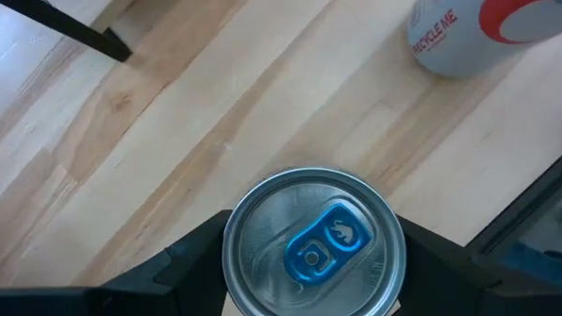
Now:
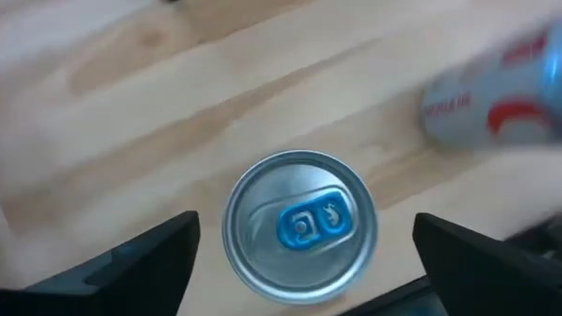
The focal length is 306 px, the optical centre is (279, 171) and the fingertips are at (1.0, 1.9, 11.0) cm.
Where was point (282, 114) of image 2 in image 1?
[271, 117]
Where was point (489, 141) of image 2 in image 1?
[499, 49]
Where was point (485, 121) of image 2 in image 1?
[481, 31]
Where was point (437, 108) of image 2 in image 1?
[424, 40]
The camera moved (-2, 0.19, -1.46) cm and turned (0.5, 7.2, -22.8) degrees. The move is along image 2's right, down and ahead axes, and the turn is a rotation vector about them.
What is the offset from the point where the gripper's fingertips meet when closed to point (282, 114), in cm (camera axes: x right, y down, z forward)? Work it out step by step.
Same point in image 1: (271, 117)
Lens distortion: small
Without the rotation = (271, 117) rotated by (-0.5, -7.2, 22.8) degrees = (255, 113)
Parallax in x = 255 - 282 = -27 px
Pixels from centre = 255 - 279 = -24 px
Depth = (focal length * move right - pixels from centre * move ahead) / parallax = (306 * (-2) - (-24) * (-1.46)) / (-27) = (-612 - 35.04) / (-27) = -647.04 / (-27) = 24.0 cm
Right of the camera = (x - centre x) * depth / focal length = (282 - 279) * 24.0 / 306 = 0.2 cm
Down from the camera = (y - centre y) * depth / focal length = (114 - 171) * 24.0 / 306 = -4.5 cm
From the fingertips = (right, down, depth) - fingertips = (0.2, -4.5, 24.0) - (1.0, 1.9, 11.0) = (-0.8, -6.4, 13.0) cm
Between the fingers? no
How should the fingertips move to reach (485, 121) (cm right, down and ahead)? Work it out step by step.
Same point in image 1: (481, 31)
Lens distortion: small
Without the rotation = (481, 31) rotated by (-0.5, -7.2, 22.8) degrees = (464, 120)
Parallax in x = 464 - 485 = -21 px
Pixels from centre = 464 - 279 = 185 px
Depth = (focal length * move right - pixels from centre * move ahead) / parallax = (306 * (-2) - 185 * (-1.46)) / (-21) = (-612 - (-270.1)) / (-21) = -341.9 / (-21) = 16.3 cm
Right of the camera = (x - centre x) * depth / focal length = (485 - 279) * 16.3 / 306 = 11.0 cm
Down from the camera = (y - centre y) * depth / focal length = (121 - 171) * 16.3 / 306 = -2.7 cm
From the fingertips = (right, down, depth) - fingertips = (11.0, -2.7, 16.3) - (1.0, 1.9, 11.0) = (10.0, -4.6, 5.3) cm
Between the fingers? no
